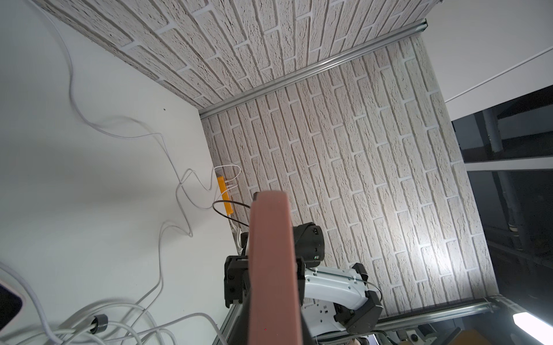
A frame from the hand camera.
**Question:** What distance separates the spot at column 102, row 141 from the camera (mm)? Leave out the unit.
**Answer:** 357

**Question:** Compute the depth of the spot at column 388, row 47 in camera coordinates. Answer in mm. Leave out the unit.
**Answer:** 743

**Question:** Estimate the distance between the camera and the spot at column 288, row 125. Answer in mm. Leave out the unit.
**Answer:** 803

**Question:** Identify whichever of the spot at column 54, row 75 and the spot at column 447, row 299 lies farther from the camera.
**Answer:** spot at column 447, row 299

**Question:** The spot at column 447, row 299 is how far from the spot at column 380, row 141 (mm)? Leave out the unit.
**Answer:** 622

**Question:** Now find how far the spot at column 288, row 125 is from the spot at column 466, row 263. Answer in mm. Leave out the unit.
**Answer:** 835

**Question:** So how far away from us is the spot at column 380, row 141 in this picture (mm)? Leave out the unit.
**Answer:** 757

